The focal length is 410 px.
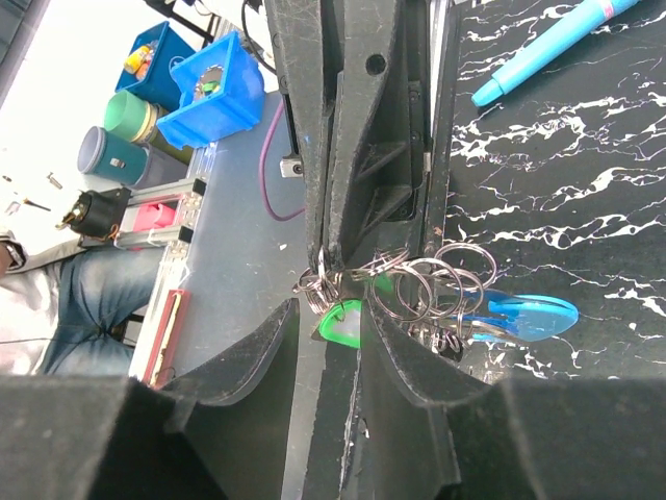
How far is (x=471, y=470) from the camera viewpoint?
1.70 inches

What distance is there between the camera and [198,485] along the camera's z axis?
51mm

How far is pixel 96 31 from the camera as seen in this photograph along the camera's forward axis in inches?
84.86

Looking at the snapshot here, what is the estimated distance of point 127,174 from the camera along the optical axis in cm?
205.9

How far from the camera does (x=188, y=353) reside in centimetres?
73.1

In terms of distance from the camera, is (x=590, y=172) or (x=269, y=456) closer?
(x=269, y=456)

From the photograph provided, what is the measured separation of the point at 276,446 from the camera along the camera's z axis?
0.094 m

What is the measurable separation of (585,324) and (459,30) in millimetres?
470

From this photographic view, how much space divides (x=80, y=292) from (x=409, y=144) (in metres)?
1.049

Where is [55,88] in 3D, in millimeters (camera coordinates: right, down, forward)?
(-1380, -824, 2003)

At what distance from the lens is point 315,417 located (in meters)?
0.543

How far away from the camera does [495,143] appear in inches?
20.69

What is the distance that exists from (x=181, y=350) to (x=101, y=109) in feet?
6.567

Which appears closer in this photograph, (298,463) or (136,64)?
(298,463)

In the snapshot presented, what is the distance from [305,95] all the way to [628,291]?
0.392 m

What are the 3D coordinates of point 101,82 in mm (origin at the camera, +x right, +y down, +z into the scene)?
(-1261, -930, 2194)

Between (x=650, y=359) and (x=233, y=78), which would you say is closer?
(x=650, y=359)
